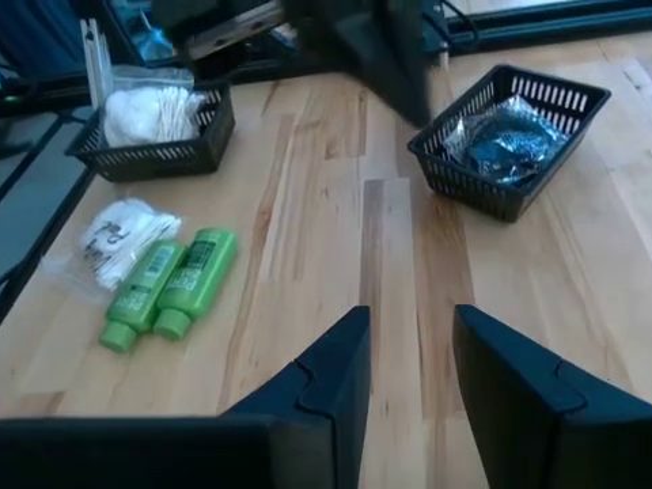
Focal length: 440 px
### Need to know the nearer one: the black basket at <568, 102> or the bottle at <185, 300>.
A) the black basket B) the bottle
B

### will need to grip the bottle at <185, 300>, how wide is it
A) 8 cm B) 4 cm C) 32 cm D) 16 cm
B

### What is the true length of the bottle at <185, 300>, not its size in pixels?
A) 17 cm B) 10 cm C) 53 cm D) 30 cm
B

